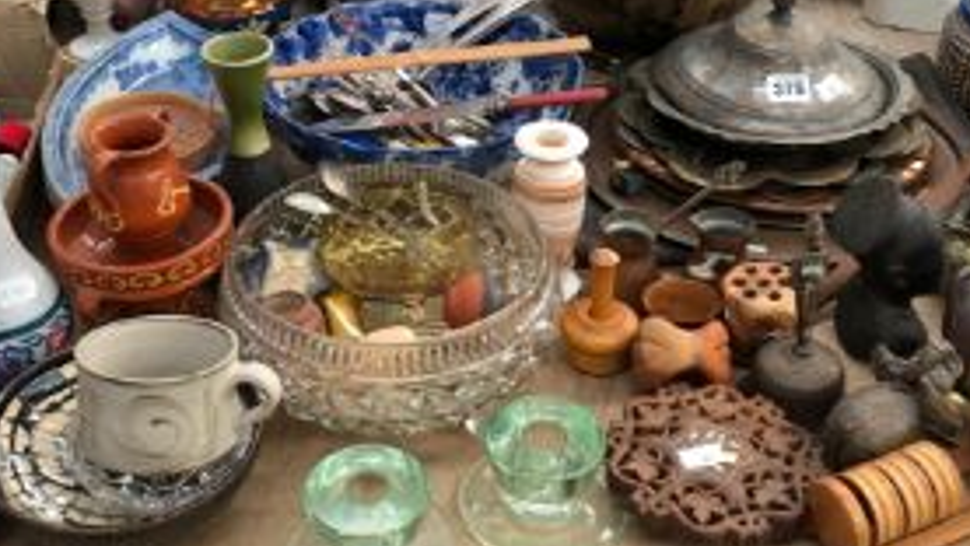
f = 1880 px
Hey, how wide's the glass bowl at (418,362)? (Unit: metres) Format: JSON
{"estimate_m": 0.22}

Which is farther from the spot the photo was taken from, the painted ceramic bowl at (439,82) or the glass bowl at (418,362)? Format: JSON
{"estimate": "painted ceramic bowl"}

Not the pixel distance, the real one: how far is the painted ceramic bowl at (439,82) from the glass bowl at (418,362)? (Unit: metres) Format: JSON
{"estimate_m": 0.34}

